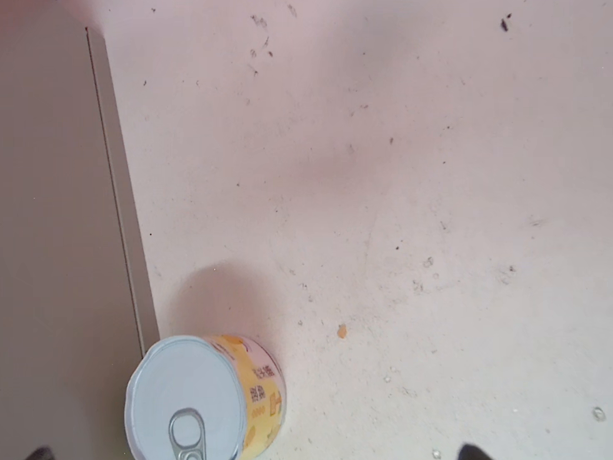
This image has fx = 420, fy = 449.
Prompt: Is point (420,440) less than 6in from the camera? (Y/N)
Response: N.

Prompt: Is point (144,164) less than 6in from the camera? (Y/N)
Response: N.

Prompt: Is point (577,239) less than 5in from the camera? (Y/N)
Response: N.

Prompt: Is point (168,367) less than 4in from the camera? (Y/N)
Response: N.

